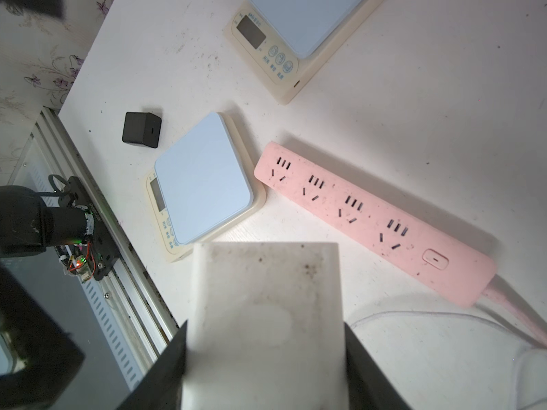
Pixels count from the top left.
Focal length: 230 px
**Looking at this photo, what's the depth of the white charger block seen at column 265, row 312?
1) 4.4 in
2) 2.9 in**
2) 2.9 in

**How far does the pink power strip seen at column 371, row 212 lie from the point of view of this shot?
1) 31.4 in
2) 4.6 in
3) 8.7 in
4) 16.5 in**
3) 8.7 in

**Seen from the camera, which is farther off, the black adapter seen at column 141, row 130 or the electronic scale seen at column 201, row 181?
1) the black adapter
2) the electronic scale**
1) the black adapter

**How far does pixel column 443, row 245 lie from the point of view of this shot?
1) 5.2 in
2) 7.8 in**
2) 7.8 in

